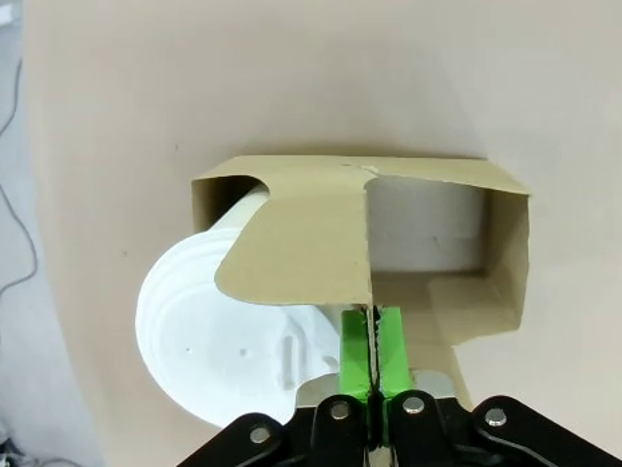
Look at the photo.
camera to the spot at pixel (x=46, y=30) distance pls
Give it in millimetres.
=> The camera is 314 mm from the spot at pixel (x=46, y=30).
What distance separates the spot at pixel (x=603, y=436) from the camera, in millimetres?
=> Its depth is about 376 mm.
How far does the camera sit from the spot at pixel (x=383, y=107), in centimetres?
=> Roughly 31.6 cm from the viewpoint.
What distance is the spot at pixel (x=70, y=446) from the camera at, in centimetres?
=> Close to 150.5 cm.
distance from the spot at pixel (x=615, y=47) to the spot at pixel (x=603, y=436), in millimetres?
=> Best guess: 350 mm.
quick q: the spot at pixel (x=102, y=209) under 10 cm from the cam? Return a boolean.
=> false
